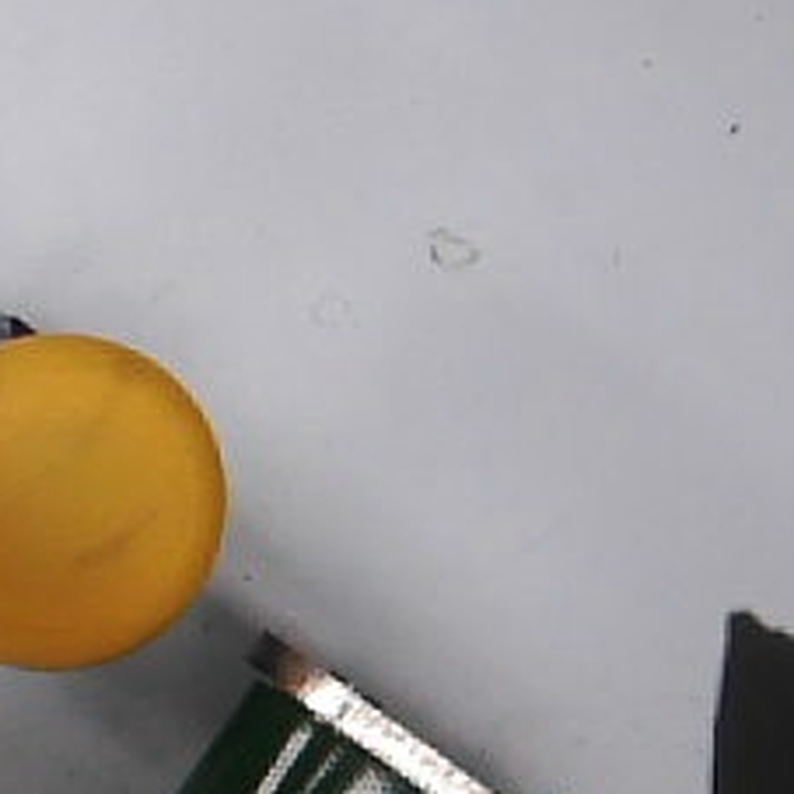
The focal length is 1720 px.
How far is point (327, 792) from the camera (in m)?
0.206
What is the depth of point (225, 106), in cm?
27.5
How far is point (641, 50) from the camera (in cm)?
29.4
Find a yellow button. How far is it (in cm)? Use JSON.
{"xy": [54, 484], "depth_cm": 19.6}
